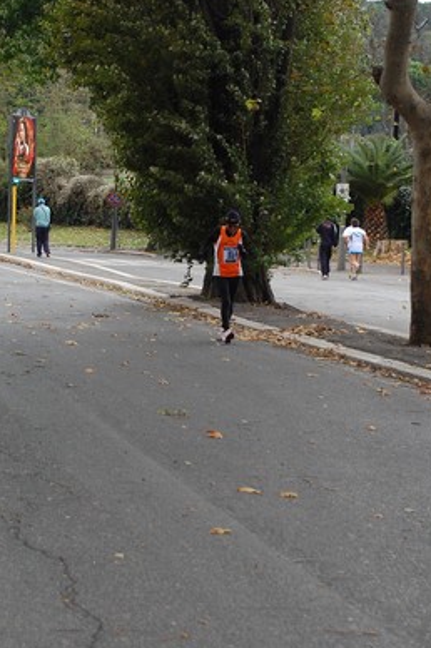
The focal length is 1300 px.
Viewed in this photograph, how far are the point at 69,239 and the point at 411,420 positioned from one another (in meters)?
54.8

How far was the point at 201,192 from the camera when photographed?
22152 millimetres

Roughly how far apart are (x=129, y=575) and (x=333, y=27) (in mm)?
18013

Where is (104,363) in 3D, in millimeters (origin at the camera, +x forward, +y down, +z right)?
(13529, 409, -1157)

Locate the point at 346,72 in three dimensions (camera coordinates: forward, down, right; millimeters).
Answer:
(22464, -4319, 2251)

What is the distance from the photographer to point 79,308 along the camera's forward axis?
21.8 meters

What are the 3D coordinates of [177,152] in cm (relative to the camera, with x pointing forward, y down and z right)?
(2244, -295, -65)

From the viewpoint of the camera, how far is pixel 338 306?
26.3 meters

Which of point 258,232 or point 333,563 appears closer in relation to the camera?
point 333,563

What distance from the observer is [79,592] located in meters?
5.39

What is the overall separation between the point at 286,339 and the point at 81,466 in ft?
31.8

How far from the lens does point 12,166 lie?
47314 millimetres

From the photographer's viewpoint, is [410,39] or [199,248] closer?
[410,39]

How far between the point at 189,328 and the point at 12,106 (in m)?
61.2

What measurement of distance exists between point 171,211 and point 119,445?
1448cm

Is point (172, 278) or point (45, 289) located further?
point (172, 278)

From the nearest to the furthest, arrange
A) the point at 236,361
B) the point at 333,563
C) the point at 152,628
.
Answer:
the point at 152,628
the point at 333,563
the point at 236,361

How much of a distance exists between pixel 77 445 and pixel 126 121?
1476cm

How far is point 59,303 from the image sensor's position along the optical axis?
22544mm

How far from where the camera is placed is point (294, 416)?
10488mm

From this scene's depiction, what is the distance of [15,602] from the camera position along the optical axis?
5.23 metres

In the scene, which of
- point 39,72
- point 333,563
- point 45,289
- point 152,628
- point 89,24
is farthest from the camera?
point 39,72

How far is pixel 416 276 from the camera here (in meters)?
16.4
